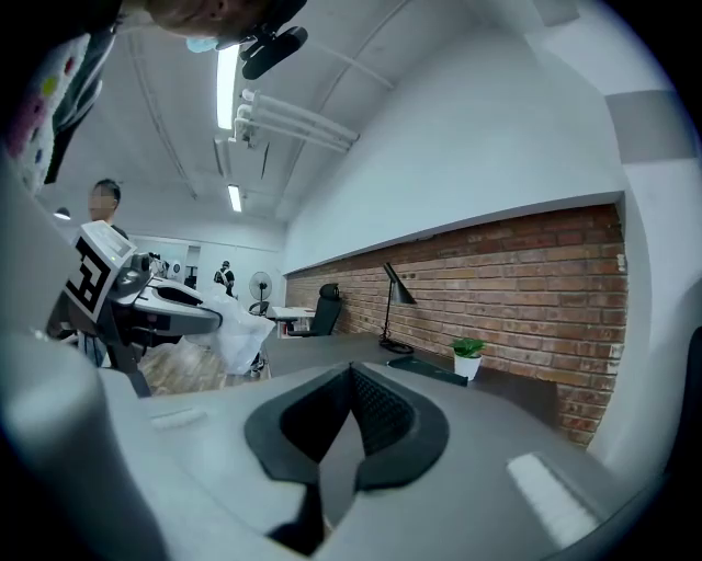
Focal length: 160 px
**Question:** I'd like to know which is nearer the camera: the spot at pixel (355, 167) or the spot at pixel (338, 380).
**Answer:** the spot at pixel (338, 380)

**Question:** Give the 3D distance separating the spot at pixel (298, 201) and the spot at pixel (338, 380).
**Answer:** around 4283 mm

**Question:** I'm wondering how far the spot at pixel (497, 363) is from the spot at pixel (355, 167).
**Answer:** around 1938 mm

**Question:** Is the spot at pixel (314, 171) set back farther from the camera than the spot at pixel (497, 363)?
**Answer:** yes

